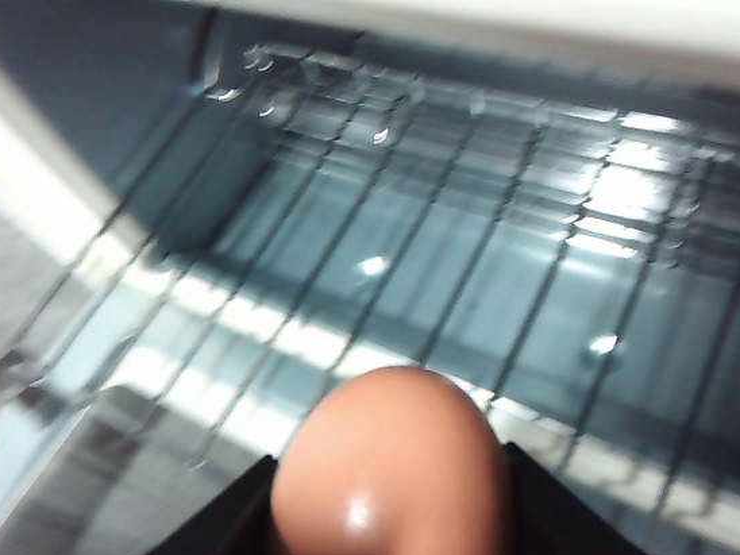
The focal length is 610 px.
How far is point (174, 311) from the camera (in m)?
0.257
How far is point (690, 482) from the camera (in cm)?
17.3
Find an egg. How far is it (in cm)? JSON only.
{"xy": [392, 493], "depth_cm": 8.9}
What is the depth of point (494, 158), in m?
0.263
